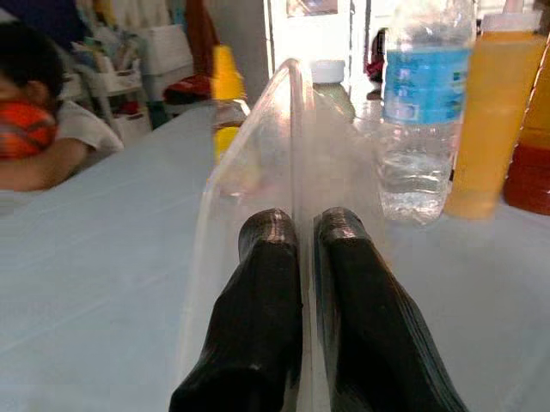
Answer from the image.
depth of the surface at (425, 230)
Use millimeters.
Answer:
300 mm
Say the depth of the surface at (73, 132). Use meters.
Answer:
0.851 m
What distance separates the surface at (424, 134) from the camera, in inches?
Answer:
10.7 in
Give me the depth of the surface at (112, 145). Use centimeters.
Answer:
96.2 cm
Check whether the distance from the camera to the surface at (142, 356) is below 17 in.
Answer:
yes
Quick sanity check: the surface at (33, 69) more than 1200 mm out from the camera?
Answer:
no
